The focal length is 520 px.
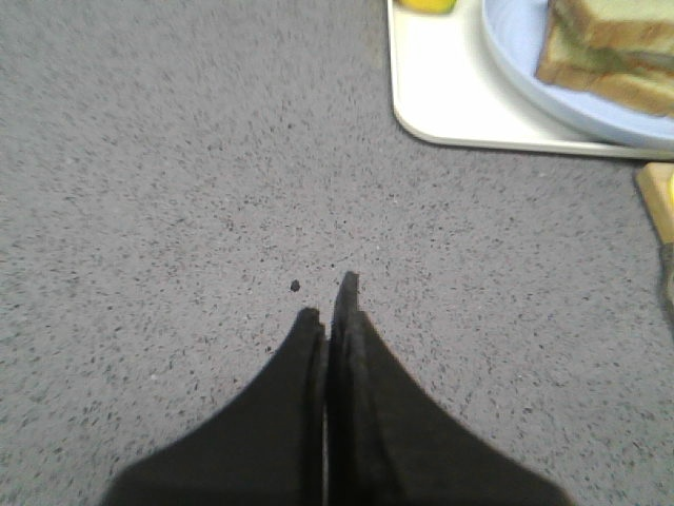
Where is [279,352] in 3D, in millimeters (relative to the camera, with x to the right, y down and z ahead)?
(-11, 23, 95)

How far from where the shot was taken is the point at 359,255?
0.30m

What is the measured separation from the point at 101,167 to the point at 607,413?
319 mm

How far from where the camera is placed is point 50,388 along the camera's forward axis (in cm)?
24.6

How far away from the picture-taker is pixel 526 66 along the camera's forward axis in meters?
0.41

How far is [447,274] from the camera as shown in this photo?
11.92 inches

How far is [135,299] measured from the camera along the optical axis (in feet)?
0.90

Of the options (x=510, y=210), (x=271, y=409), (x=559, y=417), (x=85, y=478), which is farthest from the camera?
(x=510, y=210)

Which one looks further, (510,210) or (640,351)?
(510,210)

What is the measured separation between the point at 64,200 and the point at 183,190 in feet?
0.22

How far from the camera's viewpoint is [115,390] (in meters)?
0.25

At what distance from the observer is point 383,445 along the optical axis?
6.5 cm

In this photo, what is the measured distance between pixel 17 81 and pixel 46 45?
0.131 feet

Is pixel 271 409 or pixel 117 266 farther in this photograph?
pixel 117 266

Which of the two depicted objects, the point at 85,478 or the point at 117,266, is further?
the point at 117,266

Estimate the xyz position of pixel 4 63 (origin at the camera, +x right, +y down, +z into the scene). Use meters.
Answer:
(-0.233, -0.116, 0.363)

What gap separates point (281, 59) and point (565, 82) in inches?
8.30

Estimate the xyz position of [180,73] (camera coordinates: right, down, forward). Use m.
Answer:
(-0.114, -0.113, 0.376)

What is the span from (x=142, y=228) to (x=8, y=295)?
74mm

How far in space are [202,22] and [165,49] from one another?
0.135ft

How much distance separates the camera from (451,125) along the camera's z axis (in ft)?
1.20

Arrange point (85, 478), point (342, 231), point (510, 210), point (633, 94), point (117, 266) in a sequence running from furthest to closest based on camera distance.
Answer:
point (633, 94), point (510, 210), point (342, 231), point (117, 266), point (85, 478)

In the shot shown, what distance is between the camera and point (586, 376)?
27.7 cm
